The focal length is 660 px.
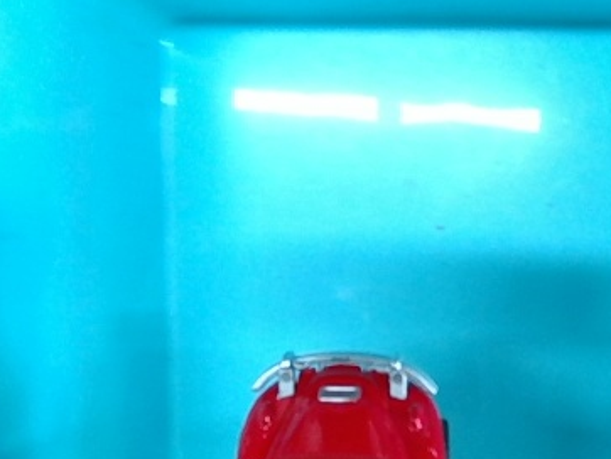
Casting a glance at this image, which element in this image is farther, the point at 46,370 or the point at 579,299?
the point at 579,299

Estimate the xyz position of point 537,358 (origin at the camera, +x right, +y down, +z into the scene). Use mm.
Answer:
(87, 48, 235)

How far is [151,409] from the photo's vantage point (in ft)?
0.82

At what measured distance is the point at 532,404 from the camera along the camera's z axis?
0.774 ft

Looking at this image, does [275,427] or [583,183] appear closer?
[275,427]

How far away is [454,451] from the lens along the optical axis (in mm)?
243

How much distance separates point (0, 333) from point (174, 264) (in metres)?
0.09

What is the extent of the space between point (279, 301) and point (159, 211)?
56 millimetres

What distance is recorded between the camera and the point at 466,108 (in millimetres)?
236

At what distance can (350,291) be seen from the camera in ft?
0.81

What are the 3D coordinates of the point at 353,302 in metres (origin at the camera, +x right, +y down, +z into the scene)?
(0.019, 0.028, 0.249)

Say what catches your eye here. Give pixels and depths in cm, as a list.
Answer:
- blue box [53, 294]: 20.0 cm

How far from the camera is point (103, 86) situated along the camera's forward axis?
221 millimetres

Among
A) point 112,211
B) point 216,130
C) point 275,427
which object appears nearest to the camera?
point 275,427

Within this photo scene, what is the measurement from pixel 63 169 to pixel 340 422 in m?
0.12

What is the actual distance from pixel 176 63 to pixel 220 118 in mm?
26

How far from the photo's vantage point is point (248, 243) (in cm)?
25.5

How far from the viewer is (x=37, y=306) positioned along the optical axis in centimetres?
19.4
